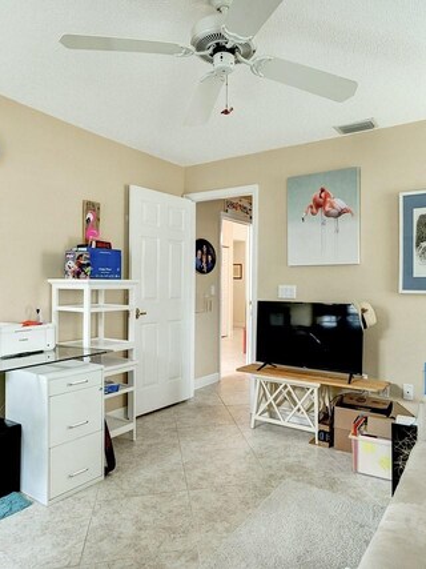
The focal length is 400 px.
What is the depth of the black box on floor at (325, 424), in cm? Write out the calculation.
Edge pixels: (326, 407), (325, 446)
Real size ≈ 30.4 cm
Apparent size = √((326 - 325)² + (446 - 407)²) = 39 px
Distance = focal length · real size / apparent size = 400 · 30.4 / 39 = 311.8 cm
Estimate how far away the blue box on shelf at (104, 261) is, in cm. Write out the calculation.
Edge pixels: (89, 263), (122, 263)
Real size ≈ 25.7 cm
Apparent size = 122 - 89 = 33 px
Distance = focal length · real size / apparent size = 400 · 25.7 / 33 = 311.5 cm
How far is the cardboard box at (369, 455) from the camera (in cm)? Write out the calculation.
Edge pixels: (371, 436), (371, 477)
Real size ≈ 26.2 cm
Apparent size = 477 - 436 = 41 px
Distance = focal length · real size / apparent size = 400 · 26.2 / 41 = 255.6 cm
